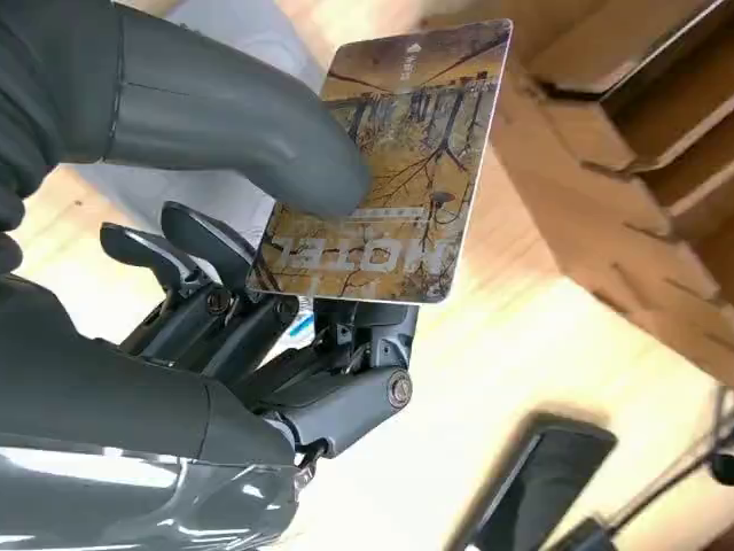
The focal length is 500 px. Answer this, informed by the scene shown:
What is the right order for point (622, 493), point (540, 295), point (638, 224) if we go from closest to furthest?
1. point (638, 224)
2. point (540, 295)
3. point (622, 493)

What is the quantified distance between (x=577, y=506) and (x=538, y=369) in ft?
0.498

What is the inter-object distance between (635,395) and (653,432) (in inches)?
2.00

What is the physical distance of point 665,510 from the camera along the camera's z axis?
0.425 metres

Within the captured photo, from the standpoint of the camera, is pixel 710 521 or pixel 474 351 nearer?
pixel 474 351

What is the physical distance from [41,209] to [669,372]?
38.6cm

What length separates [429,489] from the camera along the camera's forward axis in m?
0.333

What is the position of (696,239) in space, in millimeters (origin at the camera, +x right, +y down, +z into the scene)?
(141, -15, 211)

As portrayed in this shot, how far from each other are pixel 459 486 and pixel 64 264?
27.6 cm

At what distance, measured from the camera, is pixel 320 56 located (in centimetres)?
19.8

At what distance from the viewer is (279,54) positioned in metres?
0.193

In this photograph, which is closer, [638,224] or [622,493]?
[638,224]

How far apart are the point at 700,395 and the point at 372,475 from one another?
0.844 ft

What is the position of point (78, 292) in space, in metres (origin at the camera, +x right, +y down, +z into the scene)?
(-0.128, 0.007, 0.217)

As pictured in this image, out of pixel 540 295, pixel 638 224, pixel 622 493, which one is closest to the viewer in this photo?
pixel 638 224

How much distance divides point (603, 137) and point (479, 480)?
0.264 meters

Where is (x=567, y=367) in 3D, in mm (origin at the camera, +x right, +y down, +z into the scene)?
(128, 59, 317)

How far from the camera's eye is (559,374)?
1.043ft

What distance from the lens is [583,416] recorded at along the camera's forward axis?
340 mm

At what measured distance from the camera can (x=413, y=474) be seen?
323 mm

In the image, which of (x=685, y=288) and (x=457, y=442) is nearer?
(x=685, y=288)

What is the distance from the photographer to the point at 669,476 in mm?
403

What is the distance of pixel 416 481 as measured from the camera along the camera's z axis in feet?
1.071
